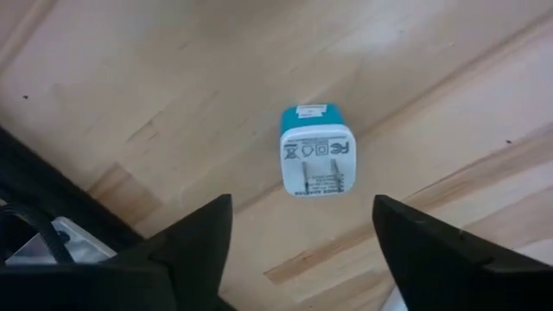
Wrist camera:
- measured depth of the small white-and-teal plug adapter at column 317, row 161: 17 centimeters
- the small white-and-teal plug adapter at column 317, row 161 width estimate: 4 centimeters
